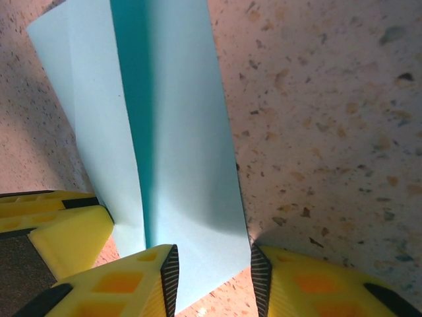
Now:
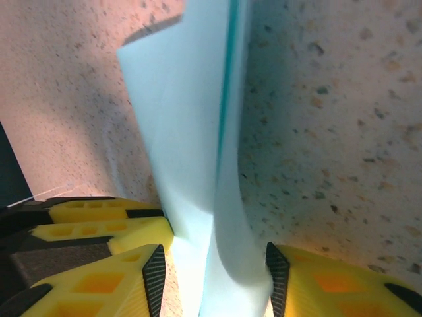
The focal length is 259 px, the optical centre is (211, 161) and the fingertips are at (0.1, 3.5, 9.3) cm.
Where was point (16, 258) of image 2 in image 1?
out of view
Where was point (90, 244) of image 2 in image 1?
[7, 238]
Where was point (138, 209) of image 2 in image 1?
[76, 198]
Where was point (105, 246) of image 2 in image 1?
[26, 238]
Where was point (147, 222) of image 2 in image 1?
[80, 212]
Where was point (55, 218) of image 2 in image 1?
out of view
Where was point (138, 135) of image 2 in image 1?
[69, 122]
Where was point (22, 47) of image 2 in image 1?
out of view
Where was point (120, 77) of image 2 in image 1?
[40, 61]
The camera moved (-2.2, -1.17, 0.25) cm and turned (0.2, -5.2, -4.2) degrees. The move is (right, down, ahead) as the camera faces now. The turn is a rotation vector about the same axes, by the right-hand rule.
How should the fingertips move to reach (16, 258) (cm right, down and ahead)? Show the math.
Same point in image 1: out of view, so can't triangulate
Depth by eye ≈ 9.6 cm
Right of the camera ≈ -7.4 cm
Down from the camera ≈ 3.7 cm
Offset = (right, down, depth) - fingertips = (-7.4, 3.7, 9.6) - (0.1, 3.5, 9.3) = (-7.5, 0.2, 0.3) cm
Would closing now pinch that exact spot? no
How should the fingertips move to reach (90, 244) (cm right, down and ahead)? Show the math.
Same point in image 1: (7, 238)
Lens distortion: small
Without the rotation = (7, 238) rotated by (-0.2, 5.2, 4.2) degrees = (38, 221)
Disparity in x = 38 - 90 = -52 px
Pixels from centre = 38 - 211 = -173 px
Depth = (focal length * move right - pixels from centre * move ahead) / disparity = (259 * (-2.2) - (-173) * 0.25) / (-52) = (-569.8 - (-43.25)) / (-52) = -526.55 / (-52) = 10.1 cm
Right of the camera = (x - centre x) * depth / focal length = (90 - 211) * 10.1 / 259 = -4.7 cm
Down from the camera = (y - centre y) * depth / focal length = (244 - 161) * 10.1 / 259 = 3.2 cm
Offset = (right, down, depth) - fingertips = (-4.7, 3.2, 10.1) - (0.1, 3.5, 9.3) = (-4.8, -0.3, 0.8) cm
Would closing now pinch that exact spot? maybe
